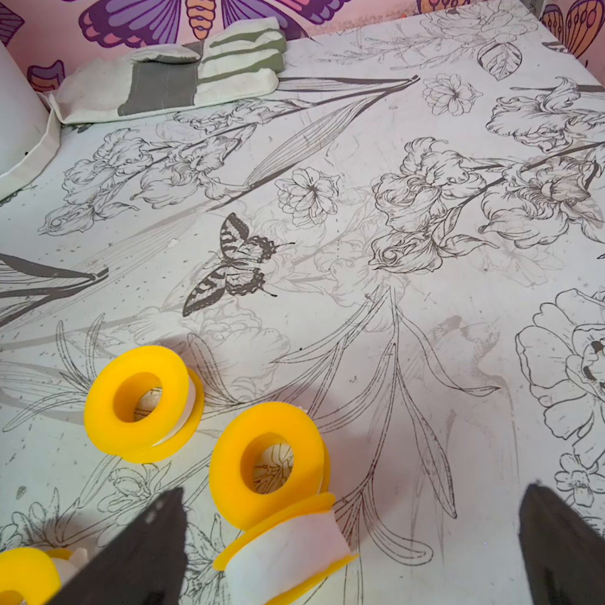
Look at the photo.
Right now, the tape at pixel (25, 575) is 7 in from the gripper tips.
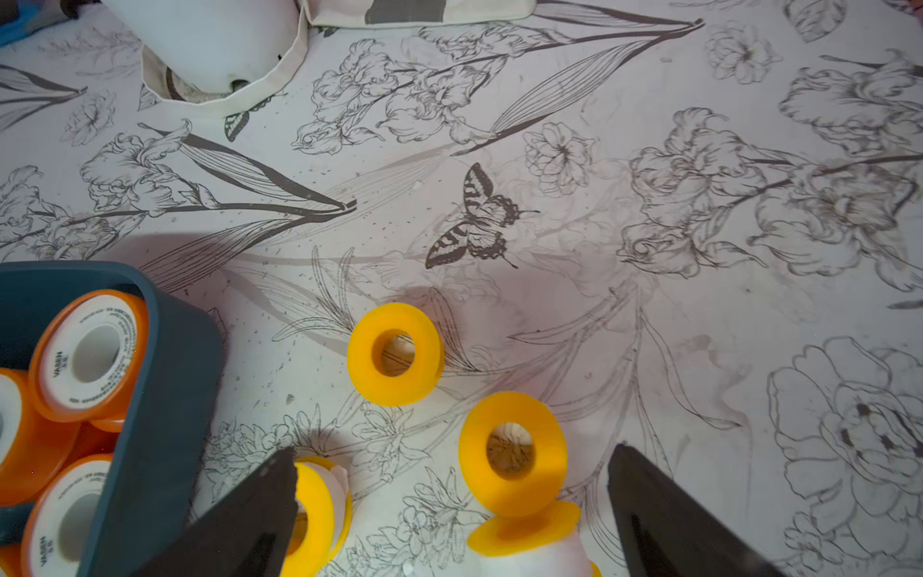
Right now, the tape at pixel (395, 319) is 5 in from the gripper tips.
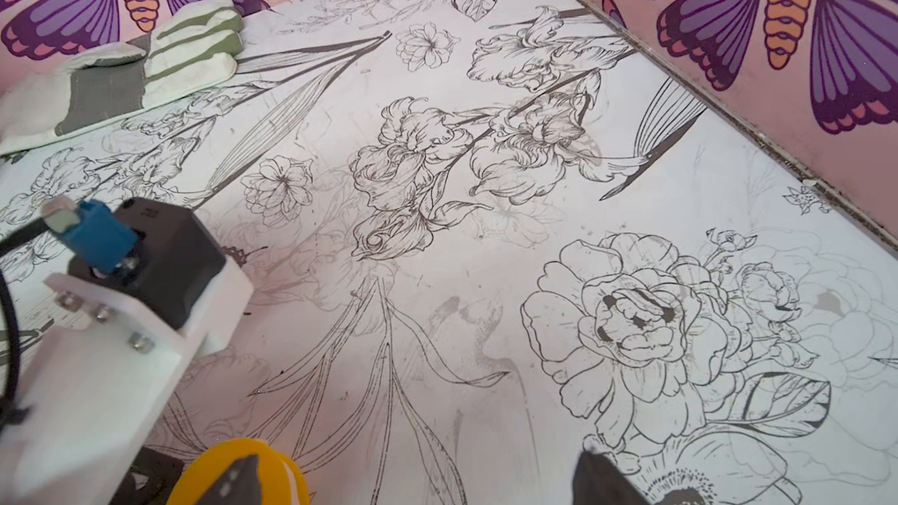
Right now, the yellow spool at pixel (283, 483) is 5 in from the gripper tips.
